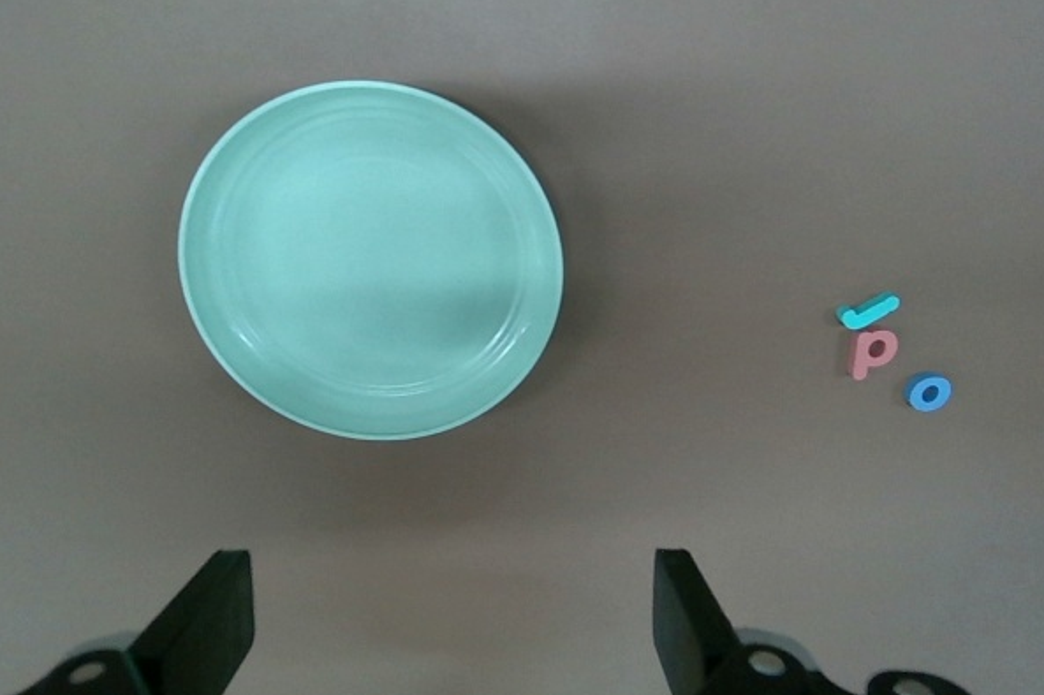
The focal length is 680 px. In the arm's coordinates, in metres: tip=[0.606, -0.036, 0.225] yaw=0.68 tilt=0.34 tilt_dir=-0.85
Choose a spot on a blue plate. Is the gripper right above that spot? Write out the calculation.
Blue plate: pixel (374, 263)
Where the gripper would land: (471, 248)
Gap right in the picture: about -0.053 m
Gap up in the picture: about -0.007 m
Picture right, in the arm's axes = (cos(yaw), sin(yaw)) = (cos(0.68), sin(0.68)) = (0.778, 0.629)
Picture up, in the arm's axes = (-sin(yaw), cos(yaw)) = (-0.629, 0.778)
Move = gap right * picture right + gap up * picture up = -0.053 * (0.778, 0.629) + (-0.007) * (-0.629, 0.778) = (-0.037, -0.039) m
Goal = tip + move = (0.606, -0.036) + (-0.037, -0.039) = (0.569, -0.075) m
Length of the move = sqrt((-0.037)^2 + (-0.039)^2) = 0.054 m
Lined up (within 0.02 m)? 0.054 >= 0.02, so no
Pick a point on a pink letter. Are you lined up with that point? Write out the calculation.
Pink letter: pixel (874, 347)
Where the gripper would land: (471, 248)
Gap right in the picture: about 0.238 m
Gap up in the picture: about -0.070 m
Picture right, in the arm's axes = (cos(yaw), sin(yaw)) = (cos(0.68), sin(0.68)) = (0.778, 0.629)
Picture up, in the arm's axes = (-sin(yaw), cos(yaw)) = (-0.629, 0.778)
Move = gap right * picture right + gap up * picture up = 0.238 * (0.778, 0.629) + (-0.070) * (-0.629, 0.778) = (0.229, 0.095) m
Goal = tip + move = (0.606, -0.036) + (0.229, 0.095) = (0.835, 0.059) m
Length of the move = sqrt(0.229^2 + 0.095^2) = 0.248 m
Lined up (within 0.02 m)? 0.248 >= 0.02, so no
